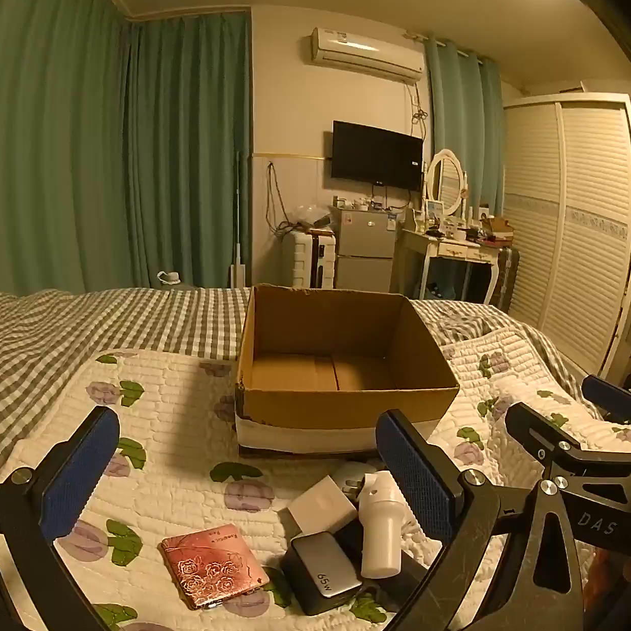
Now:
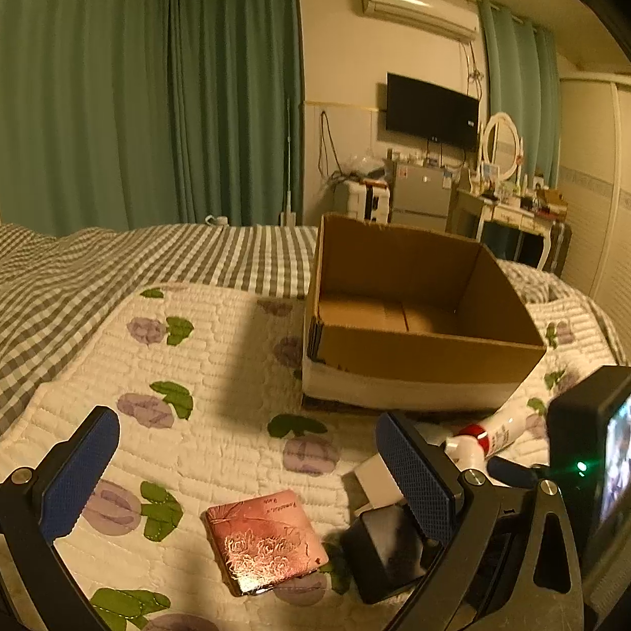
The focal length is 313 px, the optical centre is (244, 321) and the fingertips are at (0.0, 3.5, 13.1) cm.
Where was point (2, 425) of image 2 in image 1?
out of view
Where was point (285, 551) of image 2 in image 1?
[230, 572]
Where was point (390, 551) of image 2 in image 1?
[322, 570]
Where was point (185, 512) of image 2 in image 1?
[144, 544]
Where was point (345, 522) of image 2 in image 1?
[283, 549]
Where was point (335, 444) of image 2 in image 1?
[270, 485]
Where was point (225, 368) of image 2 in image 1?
[172, 425]
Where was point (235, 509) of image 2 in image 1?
[185, 540]
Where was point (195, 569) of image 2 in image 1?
[155, 588]
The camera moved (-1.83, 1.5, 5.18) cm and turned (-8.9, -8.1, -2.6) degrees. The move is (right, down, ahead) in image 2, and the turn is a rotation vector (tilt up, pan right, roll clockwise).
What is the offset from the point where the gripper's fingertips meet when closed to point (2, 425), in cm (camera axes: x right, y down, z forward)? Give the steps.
In image 1: out of view, so can't triangulate
Depth by eye ≈ 16.5 cm
Right of the camera ≈ -17.3 cm
Down from the camera ≈ 7.4 cm
From the fingertips = (right, down, depth) − fingertips = (-17.3, 7.4, 16.5) − (0.0, 3.5, 13.1) = (-17.3, 3.9, 3.4) cm
Would the fingertips close on that exact spot? no
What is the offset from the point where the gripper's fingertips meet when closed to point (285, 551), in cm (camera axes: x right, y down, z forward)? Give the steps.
In image 1: (230, 572)
Lens distortion: too large to triangulate
Depth by eye ≈ 16.5 cm
Right of the camera ≈ 2.7 cm
Down from the camera ≈ 15.2 cm
From the fingertips = (right, down, depth) − fingertips = (2.7, 15.2, 16.5) − (0.0, 3.5, 13.1) = (2.7, 11.7, 3.4) cm
Would the fingertips close on that exact spot? no
